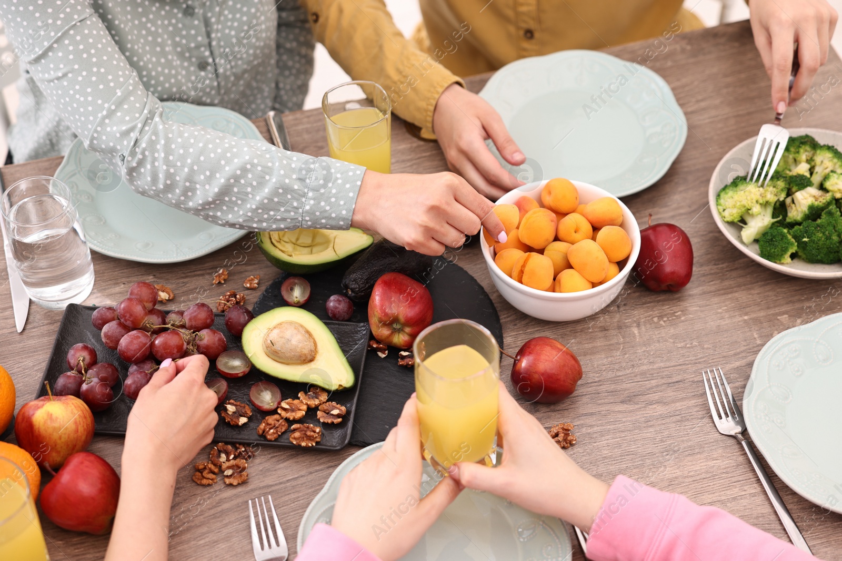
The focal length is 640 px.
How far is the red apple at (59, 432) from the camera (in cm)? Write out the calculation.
Edge pixels: (14, 429), (94, 429)
Actual size ≈ 10.7 cm
Size in the image = 94 - 14 = 80 px
Depth = focal length * actual size / size in the image = 640 * 10.7 / 80 = 85.6 cm
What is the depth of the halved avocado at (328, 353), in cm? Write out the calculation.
Edge pixels: (241, 343), (352, 369)
Actual size ≈ 17.3 cm
Size in the image = sqrt((352 - 241)^2 + (369 - 343)^2) = 114 px
Depth = focal length * actual size / size in the image = 640 * 17.3 / 114 = 97.1 cm
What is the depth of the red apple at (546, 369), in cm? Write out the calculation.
Edge pixels: (511, 372), (582, 371)
Actual size ≈ 10.4 cm
Size in the image = sqrt((582 - 511)^2 + (372 - 371)^2) = 71 px
Depth = focal length * actual size / size in the image = 640 * 10.4 / 71 = 93.7 cm
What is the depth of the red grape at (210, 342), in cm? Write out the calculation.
Edge pixels: (195, 343), (226, 344)
Actual size ≈ 4.7 cm
Size in the image = sqrt((226 - 195)^2 + (344 - 343)^2) = 31 px
Depth = focal length * actual size / size in the image = 640 * 4.7 / 31 = 97.0 cm
